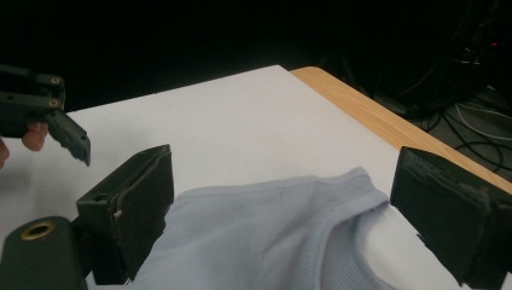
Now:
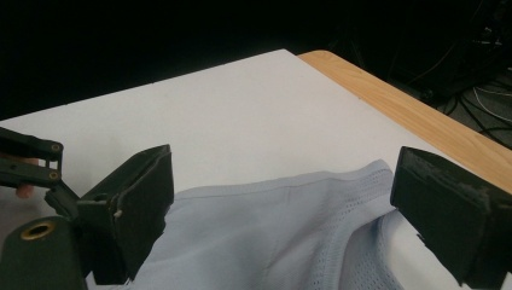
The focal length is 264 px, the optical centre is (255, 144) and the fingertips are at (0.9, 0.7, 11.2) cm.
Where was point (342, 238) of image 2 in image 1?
[325, 232]
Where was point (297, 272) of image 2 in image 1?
[287, 258]
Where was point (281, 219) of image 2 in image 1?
[274, 214]
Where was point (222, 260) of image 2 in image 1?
[222, 248]
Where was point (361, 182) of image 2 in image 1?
[343, 185]
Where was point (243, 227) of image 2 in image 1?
[240, 221]
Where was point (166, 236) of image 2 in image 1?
[168, 232]
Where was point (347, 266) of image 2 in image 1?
[329, 256]
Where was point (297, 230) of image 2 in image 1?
[287, 223]
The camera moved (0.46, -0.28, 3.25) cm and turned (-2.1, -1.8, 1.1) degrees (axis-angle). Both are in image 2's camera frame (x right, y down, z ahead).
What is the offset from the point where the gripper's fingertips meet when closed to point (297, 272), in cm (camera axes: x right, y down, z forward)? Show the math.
Match in image 1: (287, 258)
Lens distortion: small
With the camera's turn undone = (287, 258) rotated by (2.1, 1.8, -1.1) degrees = (297, 246)
Parallax in y = 246 - 272 = -26 px
Pixels from centre = 246 - 144 = 102 px
Depth = (focal length * move down - pixels from centre * move ahead) / parallax = (264 * (-0.28) - 102 * 3.25) / (-26) = (-73.92 - 331.5) / (-26) = -405.42 / (-26) = 15.6 cm
Right of the camera = (x - centre x) * depth / focal length = (297 - 255) * 15.6 / 264 = 2.5 cm
Down from the camera = (y - centre y) * depth / focal length = (272 - 144) * 15.6 / 264 = 7.6 cm
From the fingertips = (right, down, depth) - fingertips = (2.5, 7.6, 15.6) - (0.9, 0.7, 11.2) = (1.6, 6.9, 4.4) cm
Between the fingers? no
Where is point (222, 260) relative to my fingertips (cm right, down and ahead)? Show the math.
Match in image 1: (222, 248)
Lens distortion: small
With the camera's turn undone = (222, 248) rotated by (2.1, 1.8, -1.1) degrees = (233, 237)
Parallax in y = 237 - 260 = -23 px
Pixels from centre = 237 - 144 = 93 px
Depth = (focal length * move down - pixels from centre * move ahead) / parallax = (264 * (-0.28) - 93 * 3.25) / (-23) = (-73.92 - 302.25) / (-23) = -376.17 / (-23) = 16.4 cm
Right of the camera = (x - centre x) * depth / focal length = (222 - 255) * 16.4 / 264 = -2.0 cm
Down from the camera = (y - centre y) * depth / focal length = (260 - 144) * 16.4 / 264 = 7.2 cm
From the fingertips = (right, down, depth) - fingertips = (-2.0, 7.2, 16.4) - (0.9, 0.7, 11.2) = (-2.9, 6.5, 5.2) cm
Between the fingers? no
